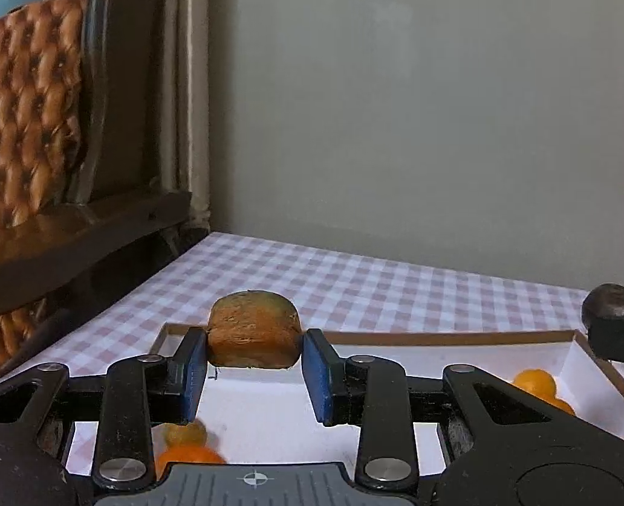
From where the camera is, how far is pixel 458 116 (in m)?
0.52

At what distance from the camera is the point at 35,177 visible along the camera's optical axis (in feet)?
1.52

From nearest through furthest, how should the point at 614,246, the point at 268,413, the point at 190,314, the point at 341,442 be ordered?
the point at 341,442 < the point at 268,413 < the point at 190,314 < the point at 614,246

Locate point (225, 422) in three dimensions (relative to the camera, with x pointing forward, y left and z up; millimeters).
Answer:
(275, 54, -110)

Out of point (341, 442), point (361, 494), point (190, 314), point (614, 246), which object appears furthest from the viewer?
point (614, 246)

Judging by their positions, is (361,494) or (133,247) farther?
(133,247)

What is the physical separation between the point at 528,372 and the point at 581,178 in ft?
1.06

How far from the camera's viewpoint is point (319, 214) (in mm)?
620

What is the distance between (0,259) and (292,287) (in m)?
0.29

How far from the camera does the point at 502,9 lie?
1.501 ft

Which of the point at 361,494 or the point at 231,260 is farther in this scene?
the point at 231,260

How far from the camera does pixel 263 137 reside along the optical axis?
1.998 feet

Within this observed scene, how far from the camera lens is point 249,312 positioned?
0.476ft

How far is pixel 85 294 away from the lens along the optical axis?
18.26 inches

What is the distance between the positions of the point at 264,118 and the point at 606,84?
463mm

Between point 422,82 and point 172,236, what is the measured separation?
1.277ft

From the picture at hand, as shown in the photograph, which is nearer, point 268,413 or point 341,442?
point 341,442

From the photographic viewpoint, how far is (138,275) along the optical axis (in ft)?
1.72

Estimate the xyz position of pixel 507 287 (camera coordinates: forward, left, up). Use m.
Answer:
(0.499, -0.232, -0.042)

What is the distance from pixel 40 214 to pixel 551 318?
0.58 meters

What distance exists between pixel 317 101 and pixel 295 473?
55.8cm

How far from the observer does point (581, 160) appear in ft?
1.59

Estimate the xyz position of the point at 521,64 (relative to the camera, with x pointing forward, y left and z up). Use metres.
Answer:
(0.474, -0.262, 0.222)
